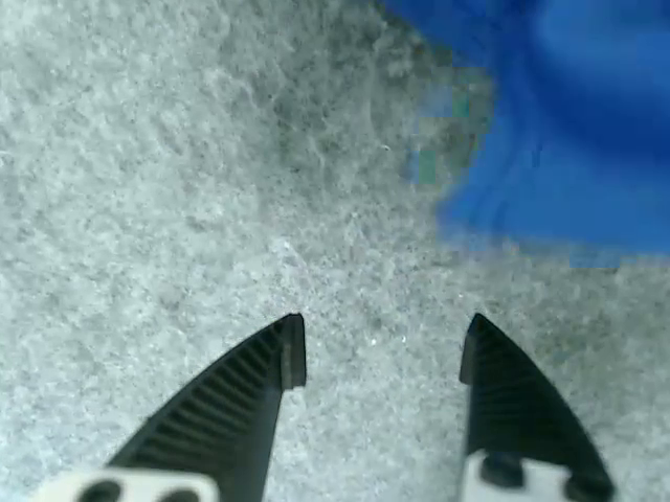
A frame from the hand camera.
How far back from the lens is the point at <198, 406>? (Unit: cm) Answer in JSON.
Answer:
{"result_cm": 9.4}
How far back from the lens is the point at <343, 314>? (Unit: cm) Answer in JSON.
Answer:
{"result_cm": 16.0}
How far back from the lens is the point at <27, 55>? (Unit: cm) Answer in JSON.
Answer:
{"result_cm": 12.4}
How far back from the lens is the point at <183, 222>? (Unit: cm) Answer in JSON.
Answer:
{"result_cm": 14.4}
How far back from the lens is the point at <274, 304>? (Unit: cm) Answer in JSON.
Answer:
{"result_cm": 15.8}
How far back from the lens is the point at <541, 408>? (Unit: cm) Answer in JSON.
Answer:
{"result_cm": 9.1}
